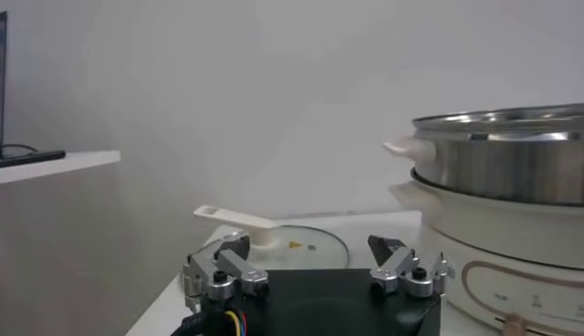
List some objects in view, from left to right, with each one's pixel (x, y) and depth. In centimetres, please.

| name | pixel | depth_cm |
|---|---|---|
| glass pot lid | [295, 246] | 54.1 |
| white electric cooker | [500, 193] | 27.4 |

